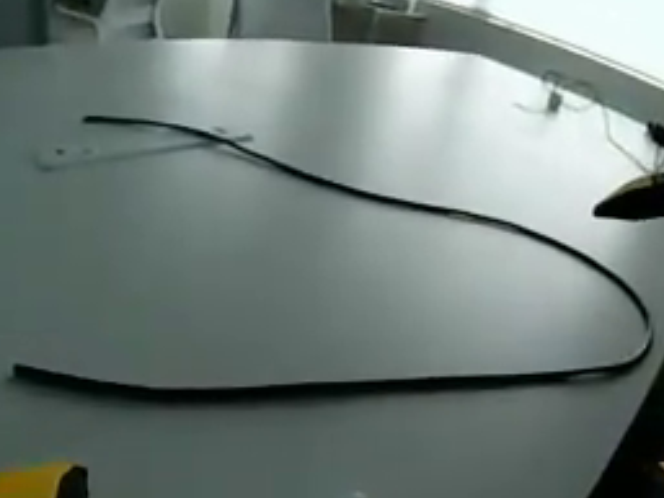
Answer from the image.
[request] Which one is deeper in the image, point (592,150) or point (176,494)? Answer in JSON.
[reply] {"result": "point (592,150)"}
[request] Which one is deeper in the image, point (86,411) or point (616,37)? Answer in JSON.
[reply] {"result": "point (616,37)"}
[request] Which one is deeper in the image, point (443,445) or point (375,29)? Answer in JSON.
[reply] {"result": "point (375,29)"}
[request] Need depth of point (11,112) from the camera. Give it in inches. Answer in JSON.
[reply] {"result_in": 25.8}
